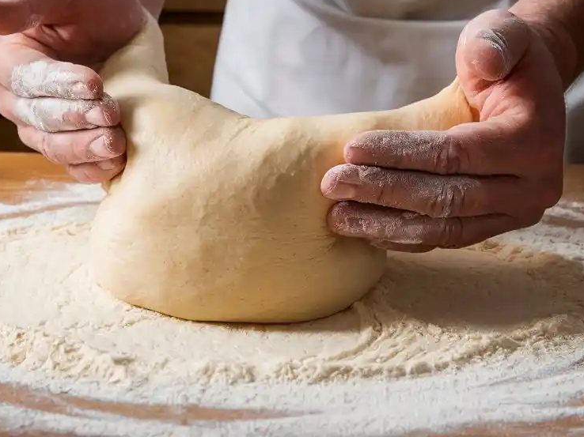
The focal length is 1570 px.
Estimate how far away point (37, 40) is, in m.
1.150
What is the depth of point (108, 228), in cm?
102.5
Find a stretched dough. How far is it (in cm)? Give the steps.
Pixel: (231, 201)
Edges: (107, 186), (382, 250)
Size in pixels = √((382 − 107)² + (250 − 186)²) = 282 px
Real size ≈ 18.0 cm
Distance = focal length × real size ÷ size in pixels = 1570 × 18.0 ÷ 282 = 100.2 cm
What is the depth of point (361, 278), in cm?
101.1
